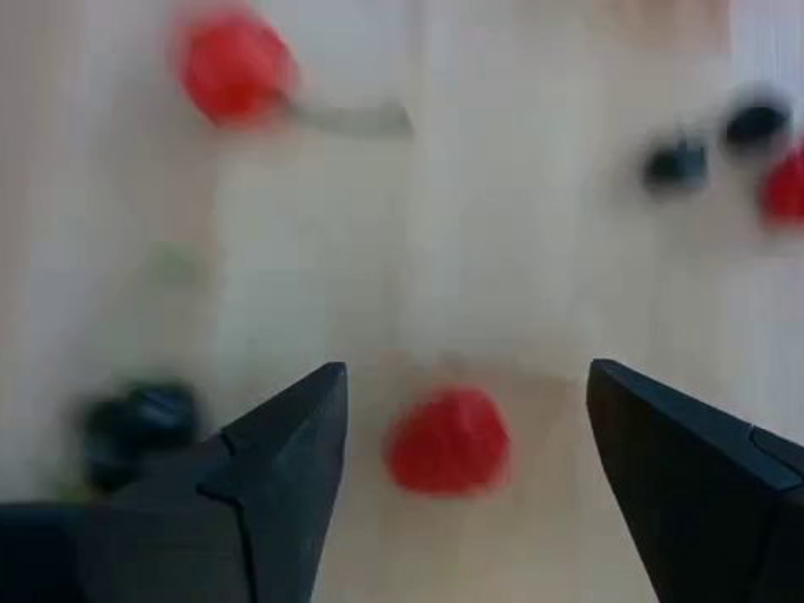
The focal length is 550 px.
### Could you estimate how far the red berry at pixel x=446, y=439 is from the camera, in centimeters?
Close to 12cm.

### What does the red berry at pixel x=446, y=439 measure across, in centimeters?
I'd say 3cm.

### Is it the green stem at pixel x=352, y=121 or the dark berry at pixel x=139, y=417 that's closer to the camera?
Pretty sure it's the dark berry.

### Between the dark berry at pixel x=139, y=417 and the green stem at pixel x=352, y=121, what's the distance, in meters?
Straight line: 0.09m.

